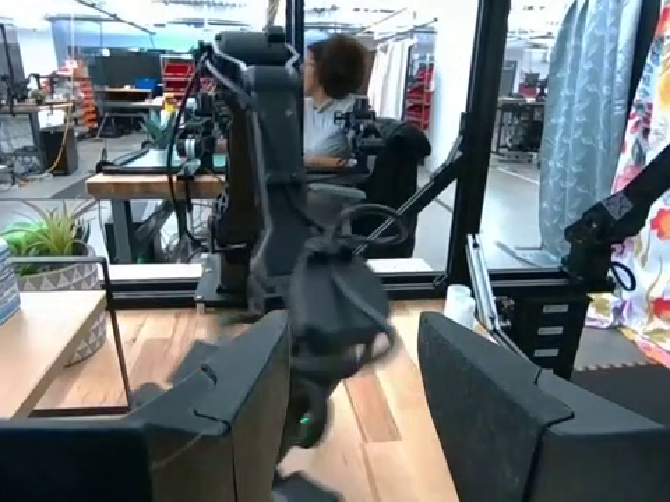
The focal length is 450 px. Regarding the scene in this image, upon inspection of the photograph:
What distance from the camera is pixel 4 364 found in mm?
304

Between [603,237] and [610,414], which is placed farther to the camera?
[603,237]

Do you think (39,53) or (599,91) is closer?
(599,91)

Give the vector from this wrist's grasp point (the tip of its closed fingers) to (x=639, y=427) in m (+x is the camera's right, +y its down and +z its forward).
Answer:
(0.032, 0.002, -0.052)

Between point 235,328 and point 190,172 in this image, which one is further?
point 190,172

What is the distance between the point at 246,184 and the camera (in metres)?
0.64

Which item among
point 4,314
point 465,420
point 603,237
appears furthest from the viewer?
point 603,237

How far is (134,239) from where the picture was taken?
1.77 metres

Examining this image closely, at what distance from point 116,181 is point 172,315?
1086mm

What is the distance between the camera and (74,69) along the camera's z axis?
4.63 meters

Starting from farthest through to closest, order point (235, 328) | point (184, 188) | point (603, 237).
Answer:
point (184, 188) → point (603, 237) → point (235, 328)

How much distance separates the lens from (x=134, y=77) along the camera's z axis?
474.3 cm

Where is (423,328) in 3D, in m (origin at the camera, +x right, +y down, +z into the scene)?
(0.019, 0.017, 0.099)

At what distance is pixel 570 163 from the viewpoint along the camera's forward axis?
104.69 inches

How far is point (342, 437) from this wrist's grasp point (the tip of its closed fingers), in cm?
38.9

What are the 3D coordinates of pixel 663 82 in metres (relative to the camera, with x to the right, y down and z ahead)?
(1.609, -0.825, 2.249)

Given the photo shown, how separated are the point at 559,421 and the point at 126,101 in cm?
549.9

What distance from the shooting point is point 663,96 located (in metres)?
2.25

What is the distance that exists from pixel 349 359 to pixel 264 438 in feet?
0.75

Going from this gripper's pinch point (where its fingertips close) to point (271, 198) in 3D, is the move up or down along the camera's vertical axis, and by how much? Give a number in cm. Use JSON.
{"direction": "up", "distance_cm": 6.5}

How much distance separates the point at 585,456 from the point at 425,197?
67.7 cm

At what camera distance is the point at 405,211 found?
712mm

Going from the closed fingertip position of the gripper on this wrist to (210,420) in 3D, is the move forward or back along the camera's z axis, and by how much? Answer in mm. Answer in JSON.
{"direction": "back", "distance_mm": 53}

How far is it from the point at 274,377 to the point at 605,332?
2793mm

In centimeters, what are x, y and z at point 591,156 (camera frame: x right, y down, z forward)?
(142.7, -52.6, 255.3)

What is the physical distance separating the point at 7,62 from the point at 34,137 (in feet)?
2.56

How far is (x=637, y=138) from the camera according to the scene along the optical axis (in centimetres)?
237.3
